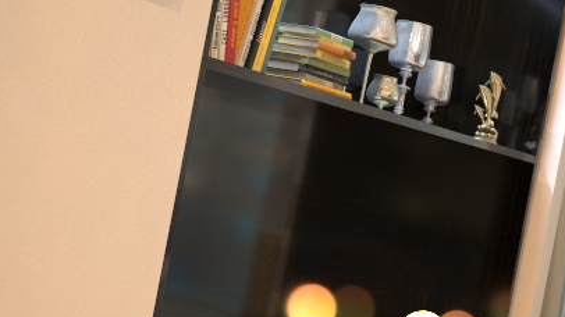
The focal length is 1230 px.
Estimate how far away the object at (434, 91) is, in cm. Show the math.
Edge pixels: (440, 60), (427, 123)
Physical span ≈ 27.0 cm
Span in the image = √((440 − 427)² + (123 − 60)²) = 64 px
Distance from the camera = focal length × physical span ÷ span in the image = 1230 × 27.0 ÷ 64 = 518.9 cm
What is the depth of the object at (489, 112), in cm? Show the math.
Edge pixels: (492, 72), (483, 140)
Physical span ≈ 28.4 cm
Span in the image = √((492 − 483)² + (140 − 72)²) = 69 px
Distance from the camera = focal length × physical span ÷ span in the image = 1230 × 28.4 ÷ 69 = 506.3 cm
